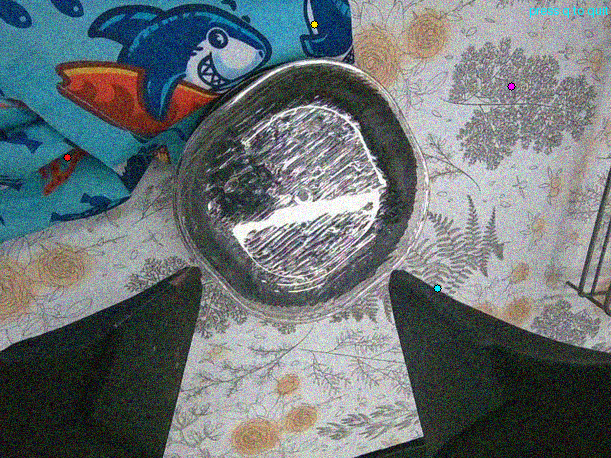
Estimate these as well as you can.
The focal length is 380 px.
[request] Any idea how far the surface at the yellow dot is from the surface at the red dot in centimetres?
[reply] 14.5cm
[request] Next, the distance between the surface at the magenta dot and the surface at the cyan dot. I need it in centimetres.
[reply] 16.1cm
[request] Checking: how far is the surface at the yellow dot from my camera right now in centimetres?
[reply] 18.7cm
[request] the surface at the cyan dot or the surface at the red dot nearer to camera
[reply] the surface at the red dot
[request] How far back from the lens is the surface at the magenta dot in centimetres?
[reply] 26.8cm
